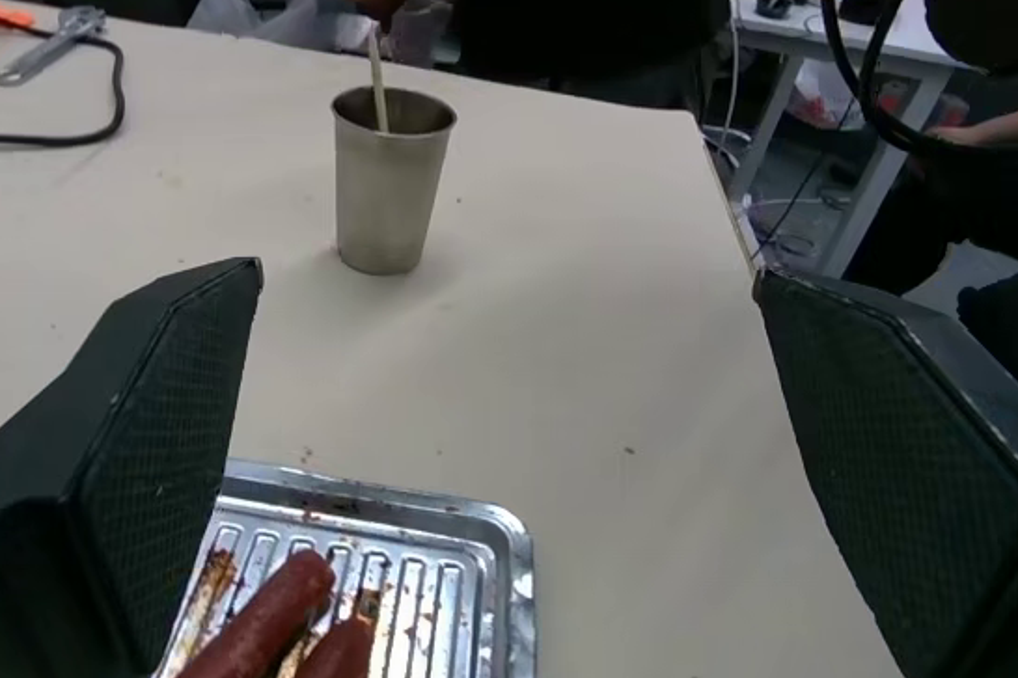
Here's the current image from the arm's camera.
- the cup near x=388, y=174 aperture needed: 0.052 metres.
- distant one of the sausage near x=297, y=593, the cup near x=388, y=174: The cup.
